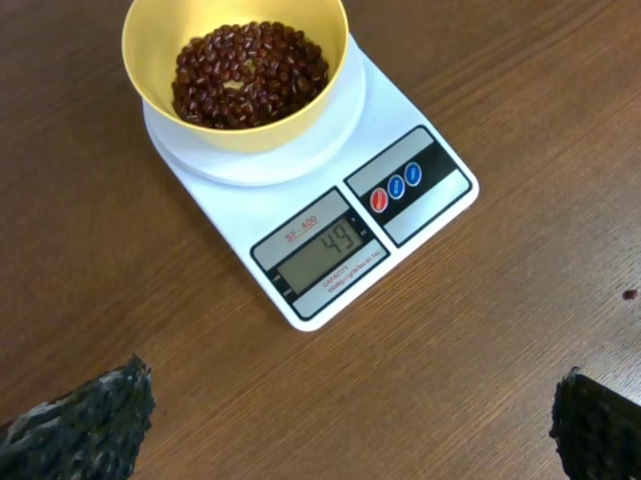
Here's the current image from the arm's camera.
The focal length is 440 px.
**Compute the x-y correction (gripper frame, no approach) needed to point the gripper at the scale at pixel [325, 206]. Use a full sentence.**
The gripper should go 2 cm to the left and 3 cm down.

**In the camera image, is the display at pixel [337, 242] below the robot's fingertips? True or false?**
False.

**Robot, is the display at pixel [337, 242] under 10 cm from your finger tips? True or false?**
False

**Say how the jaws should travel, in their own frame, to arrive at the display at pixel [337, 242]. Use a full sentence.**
The gripper should go 1 cm to the left, 5 cm down and 17 cm forward.

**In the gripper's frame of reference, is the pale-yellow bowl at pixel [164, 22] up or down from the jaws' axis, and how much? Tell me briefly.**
That's 8 cm up, gripper frame.

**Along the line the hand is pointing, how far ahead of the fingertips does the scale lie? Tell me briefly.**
18 cm.

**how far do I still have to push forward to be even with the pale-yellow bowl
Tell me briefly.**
Still 21 cm.

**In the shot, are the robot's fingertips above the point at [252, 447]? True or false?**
True.

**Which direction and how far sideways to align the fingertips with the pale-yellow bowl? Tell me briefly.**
I'd say 11 cm to the left.

